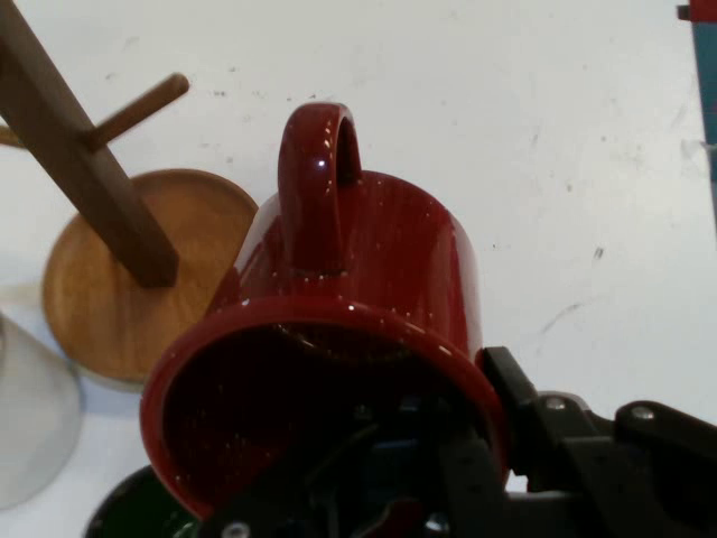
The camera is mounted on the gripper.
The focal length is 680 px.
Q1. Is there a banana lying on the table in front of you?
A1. No

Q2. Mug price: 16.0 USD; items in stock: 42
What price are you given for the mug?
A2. The mug's price is given as 16.0 USD.

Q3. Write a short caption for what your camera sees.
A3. A robot gripper holds a shiny red mug beside a wooden peg stand on a scuffed white table.

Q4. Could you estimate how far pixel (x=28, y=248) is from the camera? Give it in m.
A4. Around 0.467 m

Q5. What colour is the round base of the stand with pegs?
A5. Brown

